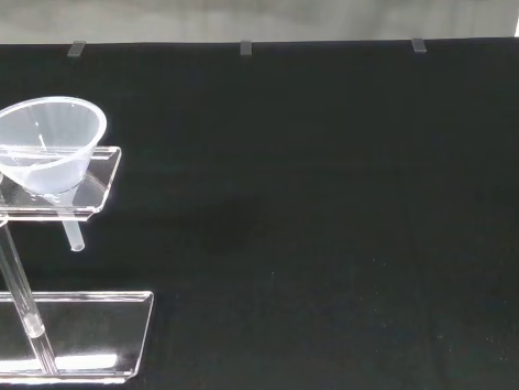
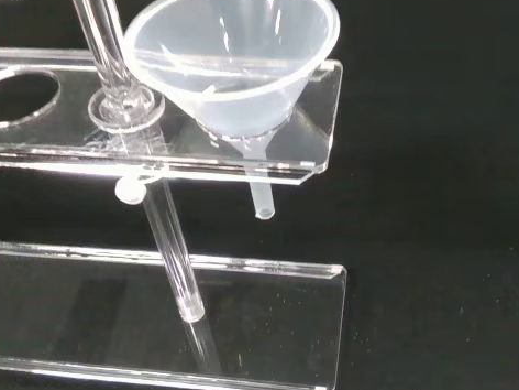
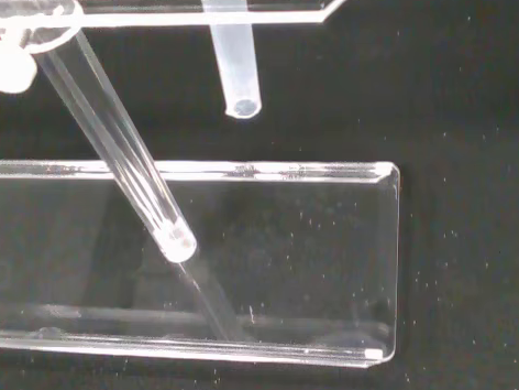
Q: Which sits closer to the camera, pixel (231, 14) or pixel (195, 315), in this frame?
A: Pixel (231, 14)
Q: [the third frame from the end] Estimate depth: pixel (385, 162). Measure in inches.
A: 32.5in
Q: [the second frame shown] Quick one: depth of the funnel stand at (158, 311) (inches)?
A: 18.1in
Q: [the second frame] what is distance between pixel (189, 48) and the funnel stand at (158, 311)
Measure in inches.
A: 8.3in
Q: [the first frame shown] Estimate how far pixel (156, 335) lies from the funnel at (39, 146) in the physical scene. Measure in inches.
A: 8.3in
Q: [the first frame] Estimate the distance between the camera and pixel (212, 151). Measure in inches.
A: 33.4in
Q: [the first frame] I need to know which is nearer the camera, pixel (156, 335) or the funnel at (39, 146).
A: The funnel at (39, 146)
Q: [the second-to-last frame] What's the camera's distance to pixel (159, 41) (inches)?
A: 12.0in
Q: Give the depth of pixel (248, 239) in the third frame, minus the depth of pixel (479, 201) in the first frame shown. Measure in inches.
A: -17.8in
